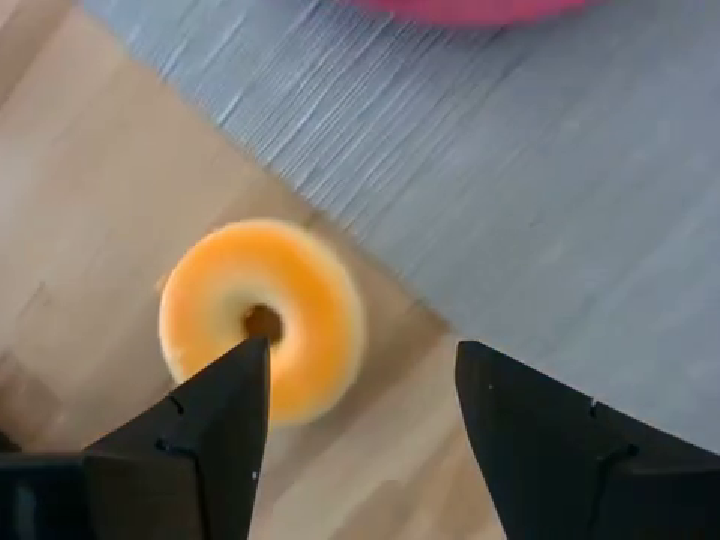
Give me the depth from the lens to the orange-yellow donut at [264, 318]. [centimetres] Roughly 21.2 centimetres from the viewpoint.
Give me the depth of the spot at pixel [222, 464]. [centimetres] Roughly 6.9 centimetres from the viewpoint.
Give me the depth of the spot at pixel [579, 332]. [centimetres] Roughly 22.5 centimetres from the viewpoint.
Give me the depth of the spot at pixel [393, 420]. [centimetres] Roughly 23.5 centimetres from the viewpoint.
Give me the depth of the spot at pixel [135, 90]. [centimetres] Roughly 22.5 centimetres from the viewpoint.
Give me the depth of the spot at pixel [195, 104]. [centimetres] Roughly 22.4 centimetres from the viewpoint.
